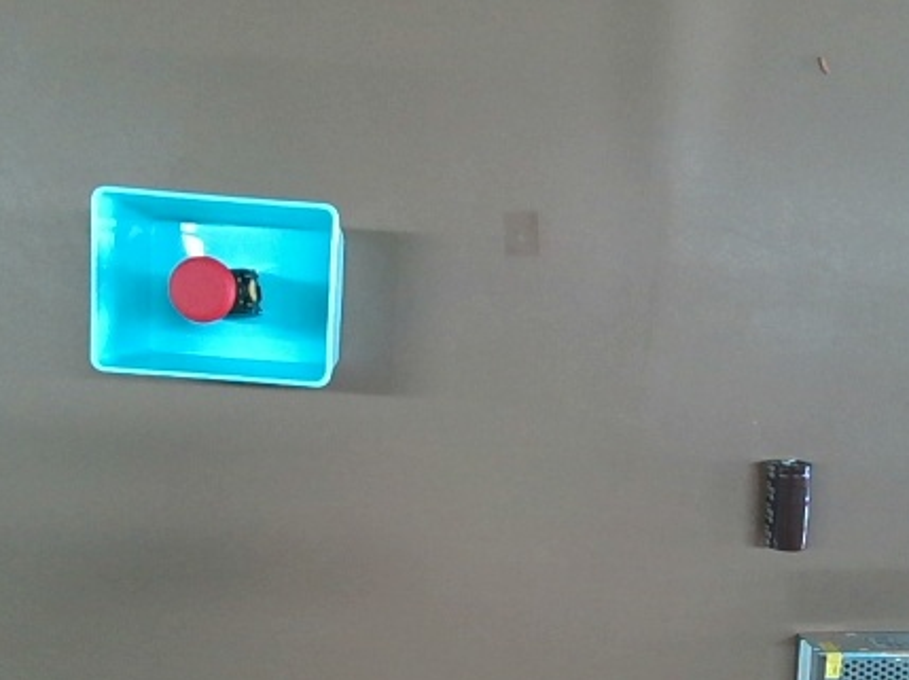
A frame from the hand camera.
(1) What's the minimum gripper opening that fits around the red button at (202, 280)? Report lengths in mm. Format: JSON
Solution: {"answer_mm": 38}
